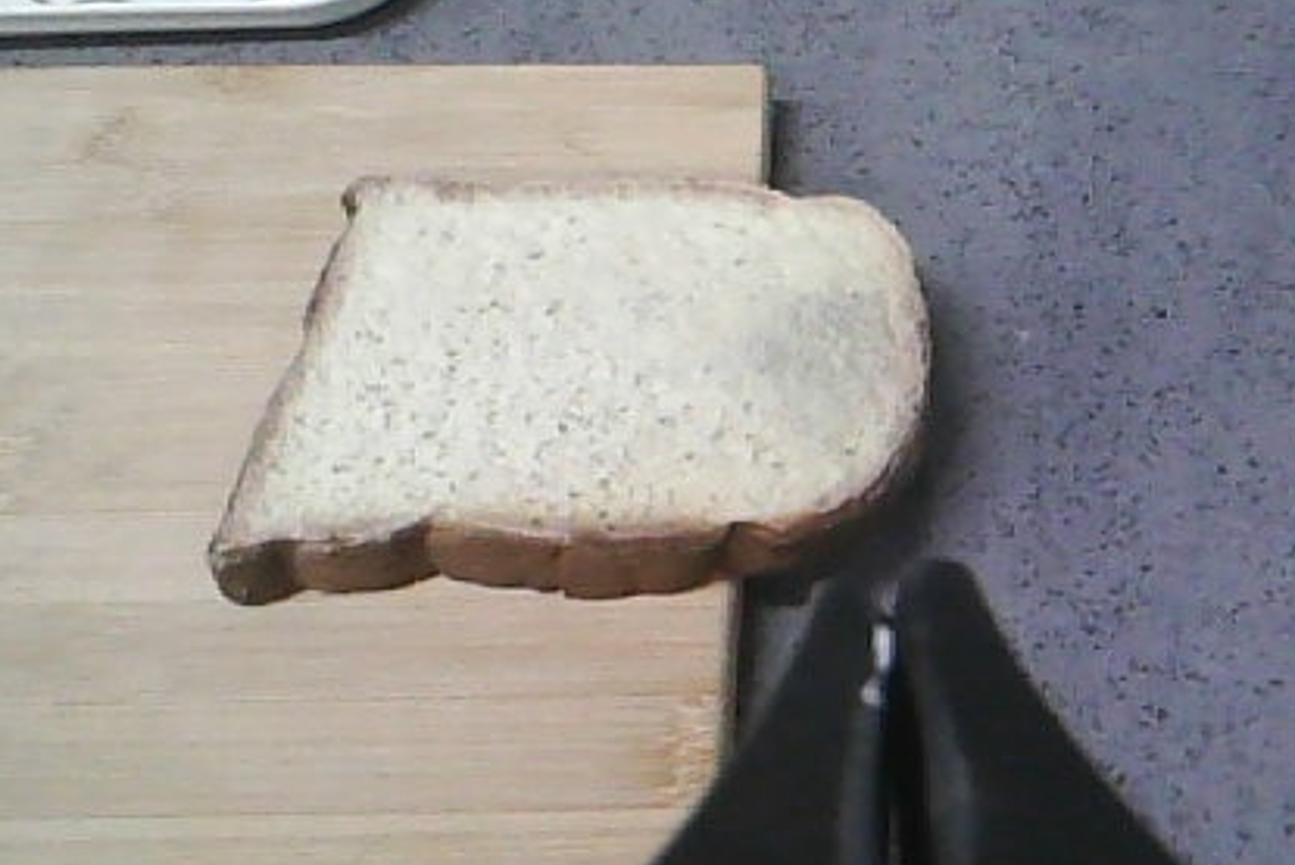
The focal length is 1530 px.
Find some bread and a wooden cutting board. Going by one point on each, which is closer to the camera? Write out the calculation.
Bread: at (616, 385), depth ≈ 33.0 cm
Wooden cutting board: at (145, 766), depth ≈ 28.6 cm
Compare the depths: 28.6 < 33.0
Closer: wooden cutting board
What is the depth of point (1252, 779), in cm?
30.0
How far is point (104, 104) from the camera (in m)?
0.423
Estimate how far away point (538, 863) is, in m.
0.272
